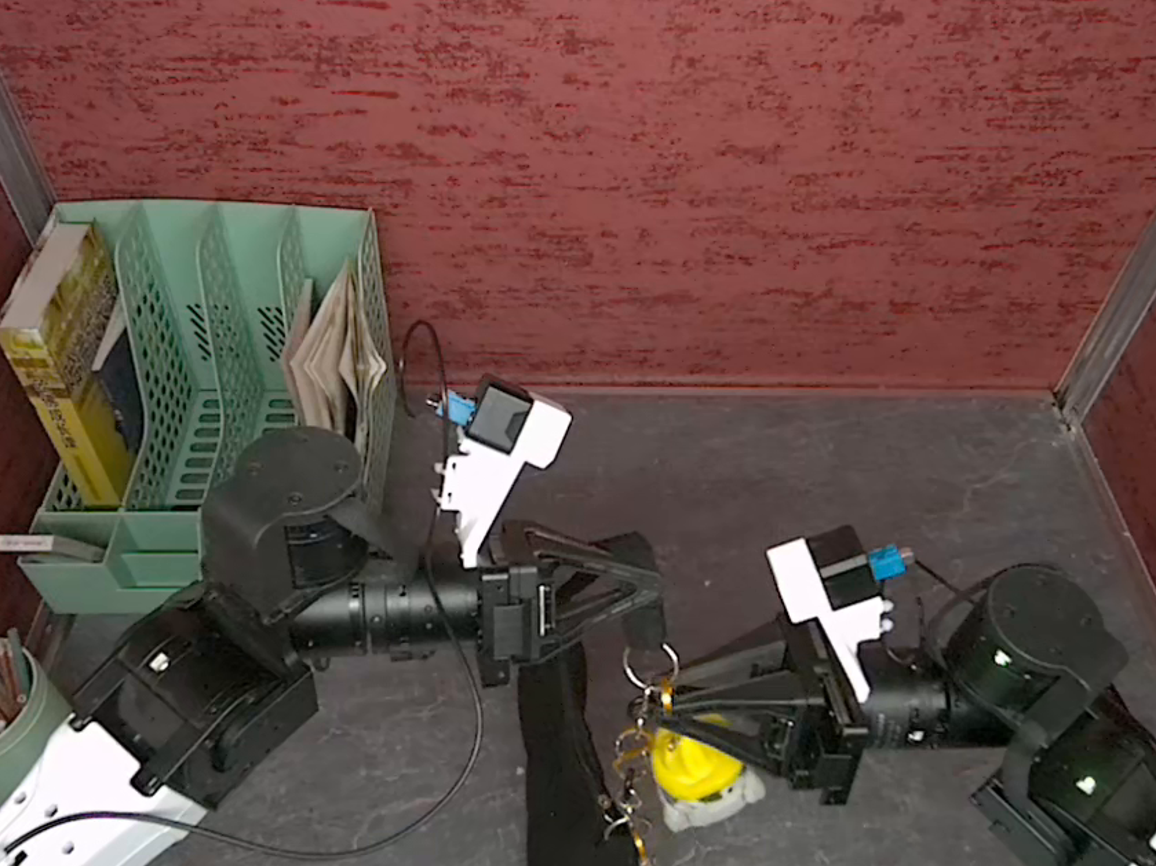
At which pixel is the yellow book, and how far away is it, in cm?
(48, 331), 92.2 cm
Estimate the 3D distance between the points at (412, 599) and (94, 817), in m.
0.17
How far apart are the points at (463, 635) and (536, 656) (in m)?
0.04
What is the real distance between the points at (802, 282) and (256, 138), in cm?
61.2
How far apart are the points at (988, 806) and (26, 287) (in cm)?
90.8
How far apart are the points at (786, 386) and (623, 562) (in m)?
0.80
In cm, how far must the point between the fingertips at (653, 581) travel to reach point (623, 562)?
2.3
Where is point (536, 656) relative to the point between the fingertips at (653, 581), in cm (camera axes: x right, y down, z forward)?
-6.3, 3.7, -2.3
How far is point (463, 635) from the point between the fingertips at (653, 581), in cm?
10.9
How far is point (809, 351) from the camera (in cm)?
122.6
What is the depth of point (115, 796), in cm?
42.5
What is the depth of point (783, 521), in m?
1.13
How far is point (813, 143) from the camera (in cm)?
100.2
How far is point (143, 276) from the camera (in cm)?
104.7
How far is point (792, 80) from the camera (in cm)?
94.9
